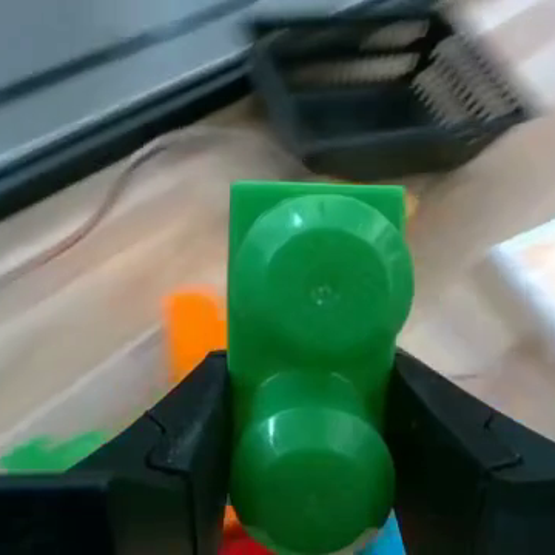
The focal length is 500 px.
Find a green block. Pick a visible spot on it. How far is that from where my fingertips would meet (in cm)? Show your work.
Where the fingertips would meet: pixel (305, 370), depth ~ 11.0 cm
Green block: pixel (321, 261), depth ~ 7.1 cm
Ahead = object depth - fingertip depth = 7.1 - 11.0 = -3.9 cm
Right of the fingertips ~ -0.1 cm
Down from the fingertips ~ -2.2 cm
Total distance = sqrt(ahead**2 + right**2 + down**2) = sqrt((-3.9)**2 + (-0.1)**2 + (-2.2)**2) = 4.5 cm
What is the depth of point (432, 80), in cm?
35.3
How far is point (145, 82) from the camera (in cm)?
33.0
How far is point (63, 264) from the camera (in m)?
0.26
